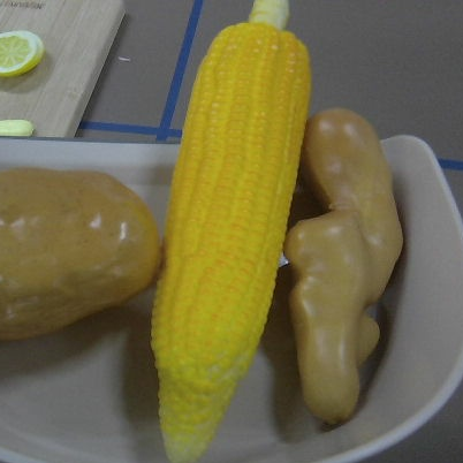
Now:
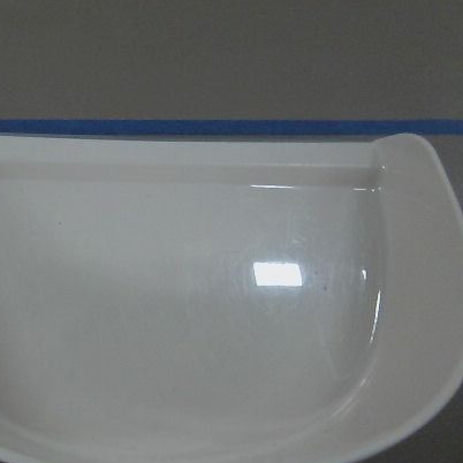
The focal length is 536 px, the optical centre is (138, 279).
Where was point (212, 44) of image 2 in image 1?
[409, 81]
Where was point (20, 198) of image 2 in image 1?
hidden
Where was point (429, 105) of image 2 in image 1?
out of view
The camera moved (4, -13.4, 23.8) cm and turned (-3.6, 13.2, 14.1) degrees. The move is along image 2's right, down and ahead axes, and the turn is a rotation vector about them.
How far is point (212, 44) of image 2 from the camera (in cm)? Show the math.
Same point in image 1: (409, 81)
Lens distortion: small
Corrected for the turn = (409, 81) rotated by (3.6, -13.2, -14.1) degrees = (218, 15)
Parallax in y = 15 - 44 = -29 px
Pixels from centre = 15 - 279 = -264 px
Depth = (focal length * move down - pixels from centre * move ahead) / parallax = (536 * (-13.4) - (-264) * 23.8) / (-29) = (-7182.4 - (-6283.2)) / (-29) = -899.2 / (-29) = 31.0 cm
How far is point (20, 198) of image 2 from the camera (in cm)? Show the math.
Same point in image 1: hidden, so can't triangulate
Depth by eye ≈ 24.7 cm
